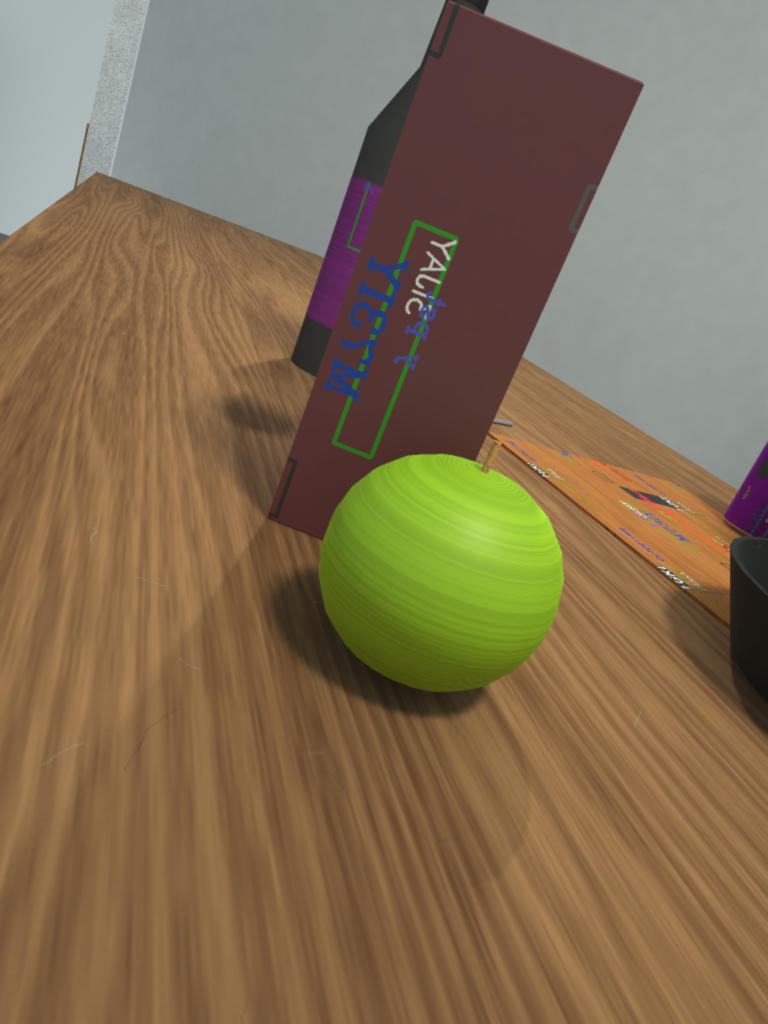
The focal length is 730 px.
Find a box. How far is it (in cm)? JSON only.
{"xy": [455, 256], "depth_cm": 26.8}
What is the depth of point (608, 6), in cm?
287.3
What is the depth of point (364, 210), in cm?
54.4
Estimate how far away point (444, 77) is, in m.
0.249
